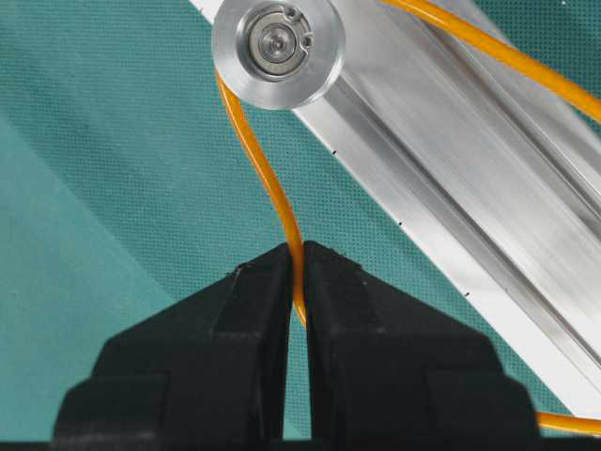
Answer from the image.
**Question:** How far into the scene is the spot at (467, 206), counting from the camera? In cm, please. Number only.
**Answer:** 18.8

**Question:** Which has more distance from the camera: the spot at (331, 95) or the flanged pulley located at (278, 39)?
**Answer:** spot at (331, 95)

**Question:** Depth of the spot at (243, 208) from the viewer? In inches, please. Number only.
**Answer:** 9.1

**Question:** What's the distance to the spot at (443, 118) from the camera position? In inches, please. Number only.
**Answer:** 7.2

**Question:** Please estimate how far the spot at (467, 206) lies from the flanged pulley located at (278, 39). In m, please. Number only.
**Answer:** 0.079

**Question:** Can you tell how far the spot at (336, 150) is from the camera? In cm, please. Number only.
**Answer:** 19.3

